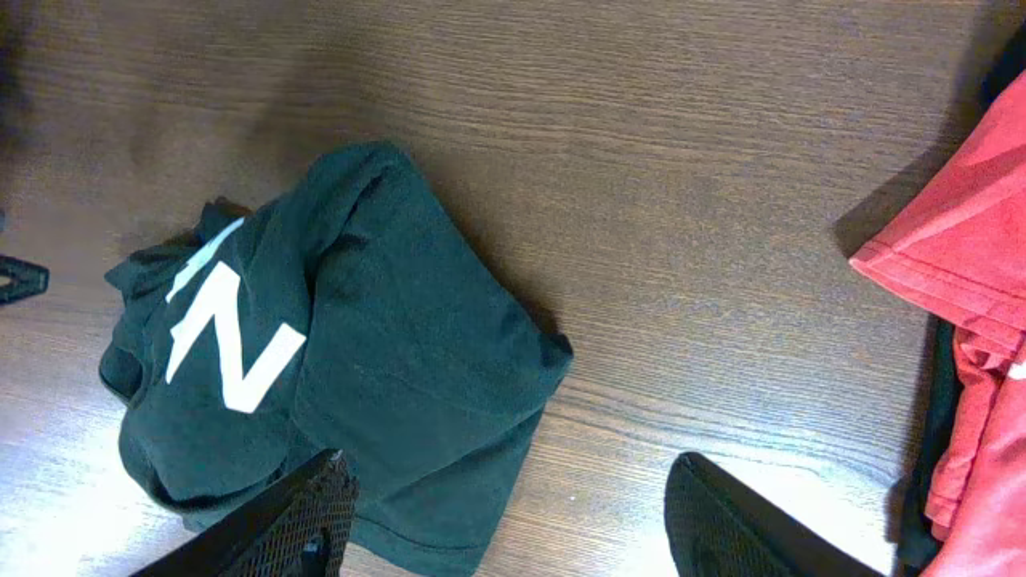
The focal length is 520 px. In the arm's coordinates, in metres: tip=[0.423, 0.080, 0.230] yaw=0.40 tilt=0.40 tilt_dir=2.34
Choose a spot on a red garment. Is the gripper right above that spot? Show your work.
Red garment: at (946, 257)
Where the gripper would land: (567, 321)
Error right in the image ≈ 0.207 m
Error up in the image ≈ 0.042 m
Image right, in the arm's axes = (cos(yaw), sin(yaw)) = (cos(0.40), sin(0.40)) = (0.921, 0.389)
Image up, in the arm's axes = (-sin(yaw), cos(yaw)) = (-0.389, 0.921)
Move = error right · image right + error up · image up = 0.207 · (0.921, 0.389) + 0.042 · (-0.389, 0.921) = (0.174, 0.119) m
New position = tip + move = (0.423, 0.080) + (0.174, 0.119) = (0.597, 0.199) m
Distance to move = √(0.174² + 0.119²) = 0.211 m
Lined up (within 0.02 m)? 0.211 ≥ 0.02, so no
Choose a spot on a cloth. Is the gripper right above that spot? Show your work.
Cloth: at (323, 330)
Where the gripper would land: (567, 321)
Error right in the image ≈ -0.118 m
Error up in the image ≈ 0.003 m
Image right, in the arm's axes = (cos(yaw), sin(yaw)) = (cos(0.40), sin(0.40)) = (0.921, 0.389)
Image up, in the arm's axes = (-sin(yaw), cos(yaw)) = (-0.389, 0.921)
Move = error right · image right + error up · image up = -0.118 · (0.921, 0.389) + 0.003 · (-0.389, 0.921) = (-0.110, -0.043) m
New position = tip + move = (0.423, 0.080) + (-0.110, -0.043) = (0.313, 0.037) m
Distance to move = √((-0.110)² + (-0.043)²) = 0.118 m
Lined up (within 0.02 m)? 0.118 ≥ 0.02, so no
